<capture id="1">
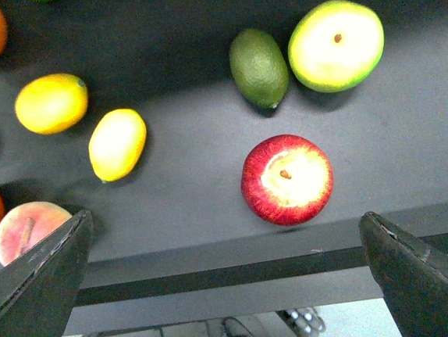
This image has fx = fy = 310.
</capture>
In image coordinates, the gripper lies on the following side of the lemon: right.
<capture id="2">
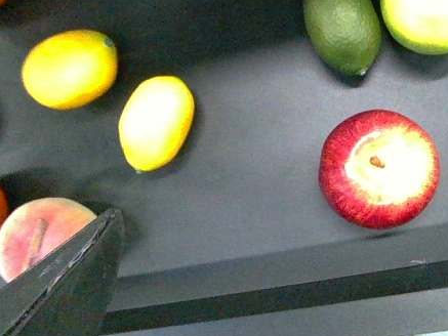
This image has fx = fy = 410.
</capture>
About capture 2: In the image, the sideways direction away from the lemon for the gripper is right.
